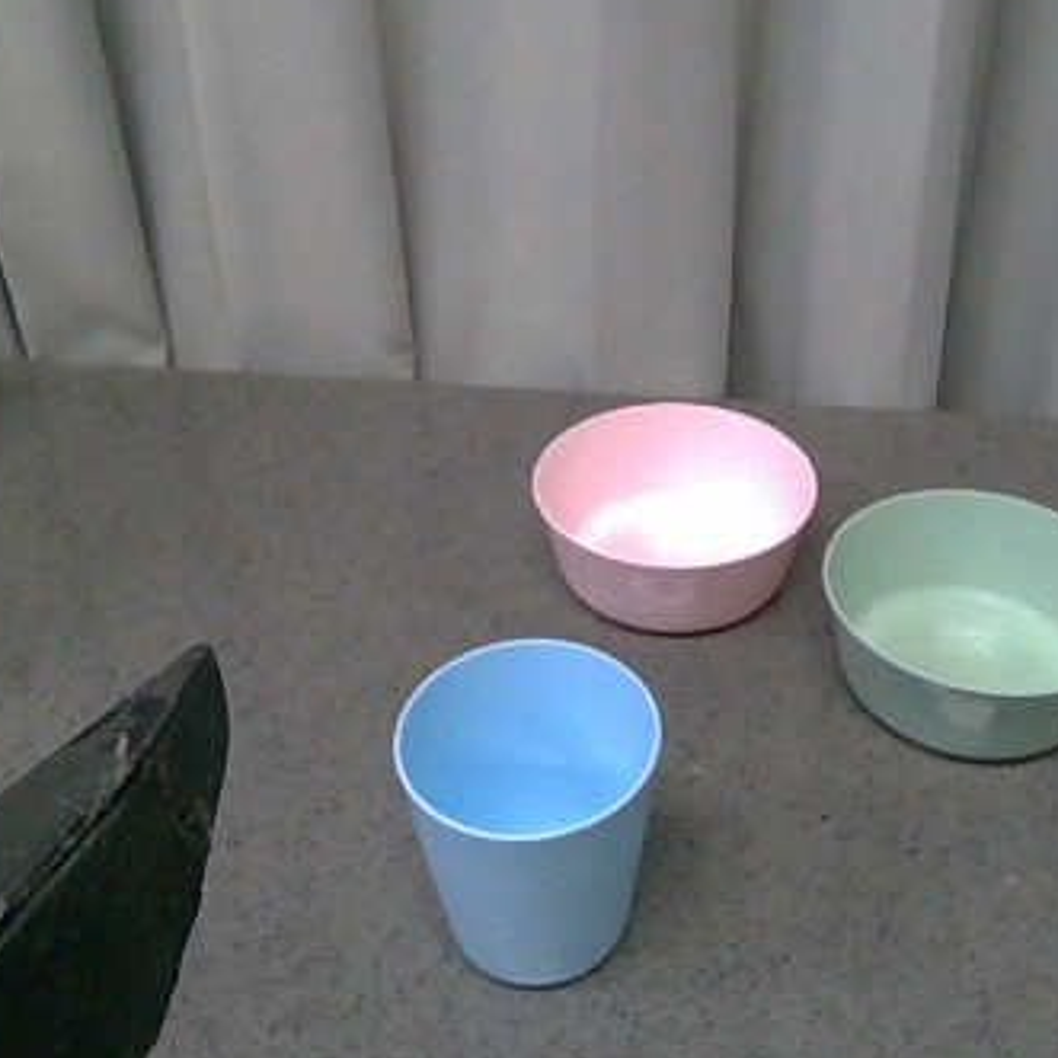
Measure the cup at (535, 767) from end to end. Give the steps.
Real size ≈ 10.1 cm
Edges: (496, 643), (597, 963)
Size in the image = √((597 − 496)² + (963 − 643)²) = 336 px
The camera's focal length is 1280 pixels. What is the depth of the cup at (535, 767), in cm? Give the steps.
Depth = focal length × real size ÷ size in the image = 1280 × 10.1 ÷ 336 = 38.5 cm
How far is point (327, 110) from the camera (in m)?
0.62
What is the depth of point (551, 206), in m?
0.65
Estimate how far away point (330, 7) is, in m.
0.59
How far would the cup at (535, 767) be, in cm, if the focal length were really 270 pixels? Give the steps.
Depth = focal length × real size ÷ size in the image = 270 × 10.1 ÷ 336 = 8.1 cm
